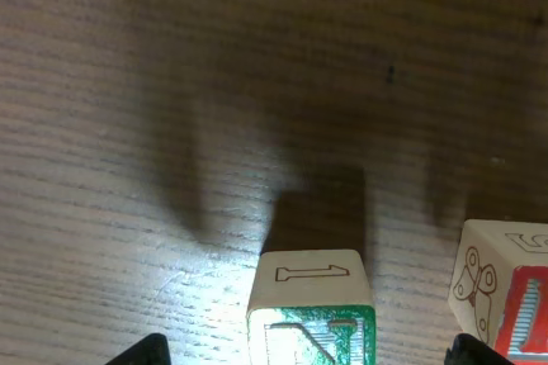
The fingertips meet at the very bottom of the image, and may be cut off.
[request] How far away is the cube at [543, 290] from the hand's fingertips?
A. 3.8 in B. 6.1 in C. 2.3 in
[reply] C
